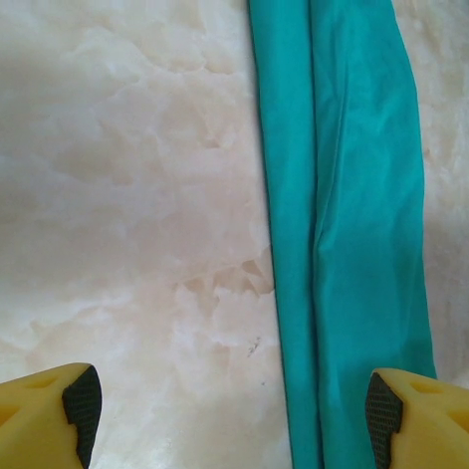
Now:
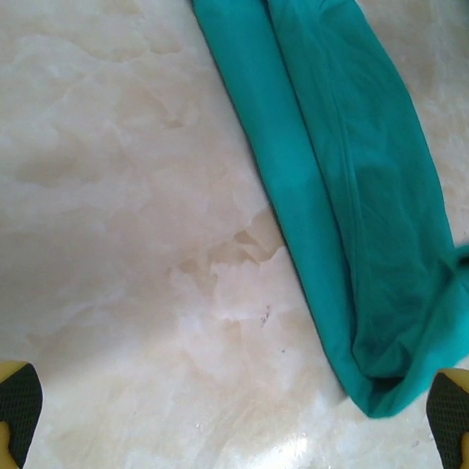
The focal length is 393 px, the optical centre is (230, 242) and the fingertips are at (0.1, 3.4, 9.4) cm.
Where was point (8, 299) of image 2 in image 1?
[21, 283]
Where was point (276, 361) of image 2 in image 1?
[254, 392]
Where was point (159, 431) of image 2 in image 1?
[134, 439]
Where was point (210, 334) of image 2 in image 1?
[200, 354]
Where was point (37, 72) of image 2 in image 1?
[95, 65]
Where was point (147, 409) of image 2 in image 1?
[127, 416]
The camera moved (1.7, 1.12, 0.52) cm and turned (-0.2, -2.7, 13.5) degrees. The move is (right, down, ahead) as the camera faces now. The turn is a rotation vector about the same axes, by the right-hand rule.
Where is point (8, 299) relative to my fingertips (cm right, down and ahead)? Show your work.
In image 1: (21, 283)
Lens distortion: small
Corrected for the turn = (21, 283) rotated by (0.2, 2.7, -13.5) degrees = (59, 325)
Parallax in x = 59 - 8 = 51 px
Pixels from centre = 59 - 230 = -171 px
Depth = (focal length · move right - pixels from centre · move ahead) / parallax = (393 · 1.7 - (-171) · 0.52) / 51 = (668.1 - (-88.92)) / 51 = 757.02 / 51 = 14.8 cm
Right of the camera = (x - centre x) · depth / focal length = (8 - 230) · 14.8 / 393 = -8.4 cm
Down from the camera = (y - centre y) · depth / focal length = (299 - 242) · 14.8 / 393 = 2.1 cm
From the fingertips = (right, down, depth) - fingertips = (-8.4, 2.1, 14.8) - (0.1, 3.4, 9.4) = (-8.5, -1.3, 5.4) cm
If I closed now, would that point be between the fingertips? no
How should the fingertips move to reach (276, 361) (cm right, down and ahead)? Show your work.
In image 1: (254, 392)
Lens distortion: small
Corrected for the turn = (254, 392) rotated by (0.2, 2.7, -13.5) degrees = (307, 379)
Parallax in x = 307 - 276 = 31 px
Pixels from centre = 307 - 230 = 77 px
Depth = (focal length · move right - pixels from centre · move ahead) / parallax = (393 · 1.7 - 77 · 0.52) / 31 = (668.1 - 40.04) / 31 = 628.06 / 31 = 20.3 cm
Right of the camera = (x - centre x) · depth / focal length = (276 - 230) · 20.3 / 393 = 2.4 cm
Down from the camera = (y - centre y) · depth / focal length = (361 - 242) · 20.3 / 393 = 6.1 cm
From the fingertips = (right, down, depth) - fingertips = (2.4, 6.1, 20.3) - (0.1, 3.4, 9.4) = (2.3, 2.7, 10.9) cm
If I closed now, would that point be between the fingertips? no
